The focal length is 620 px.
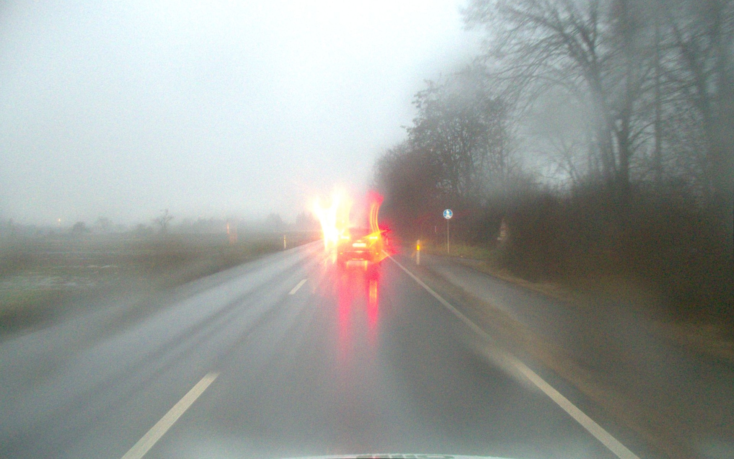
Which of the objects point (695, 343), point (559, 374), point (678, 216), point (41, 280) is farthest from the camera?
point (41, 280)

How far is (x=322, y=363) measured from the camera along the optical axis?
7127 millimetres

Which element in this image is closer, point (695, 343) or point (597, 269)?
point (695, 343)

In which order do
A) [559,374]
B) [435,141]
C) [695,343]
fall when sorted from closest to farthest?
[559,374] → [695,343] → [435,141]

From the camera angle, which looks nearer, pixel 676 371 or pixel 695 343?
pixel 676 371

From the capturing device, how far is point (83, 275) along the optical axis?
37.0 meters

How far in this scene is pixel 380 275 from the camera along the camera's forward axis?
23.5 meters

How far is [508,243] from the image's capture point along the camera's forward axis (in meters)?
28.8

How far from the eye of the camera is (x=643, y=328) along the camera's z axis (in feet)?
37.1

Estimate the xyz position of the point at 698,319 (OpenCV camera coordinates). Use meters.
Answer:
(6.06, 1.56, 11.25)

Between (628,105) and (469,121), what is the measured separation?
1894 centimetres

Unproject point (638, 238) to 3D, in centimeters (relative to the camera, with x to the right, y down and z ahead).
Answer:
(630, 20, 1427)

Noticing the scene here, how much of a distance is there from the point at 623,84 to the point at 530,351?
2106cm

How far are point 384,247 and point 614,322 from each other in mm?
11993

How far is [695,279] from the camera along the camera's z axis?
11728 mm

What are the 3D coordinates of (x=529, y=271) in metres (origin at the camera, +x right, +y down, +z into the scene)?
(6.55, 1.63, 24.83)

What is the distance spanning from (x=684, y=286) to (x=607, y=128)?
629 inches

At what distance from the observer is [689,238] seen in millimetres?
12791

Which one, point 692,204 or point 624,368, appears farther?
point 692,204

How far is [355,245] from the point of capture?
23363 mm

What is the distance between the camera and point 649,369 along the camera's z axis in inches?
305

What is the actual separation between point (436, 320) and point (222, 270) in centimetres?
1895

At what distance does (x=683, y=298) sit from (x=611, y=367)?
5453 mm
